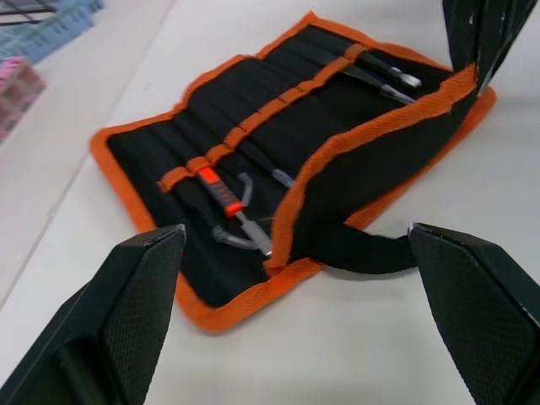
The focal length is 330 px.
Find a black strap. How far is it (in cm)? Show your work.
Position in the image: (346, 248)
Edges: (360, 273), (367, 233)
Span in pixels = √((367 − 360)² + (273 − 233)²) = 41 px
True span ≈ 1.8 cm
Distance = focal length × true span / span in pixels = 330 × 1.8 / 41 = 14.5 cm
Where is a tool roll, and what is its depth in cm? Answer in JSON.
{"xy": [291, 143], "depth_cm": 20.7}
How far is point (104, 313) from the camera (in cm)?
5.8
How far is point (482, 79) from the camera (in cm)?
14.1
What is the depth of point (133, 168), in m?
0.220
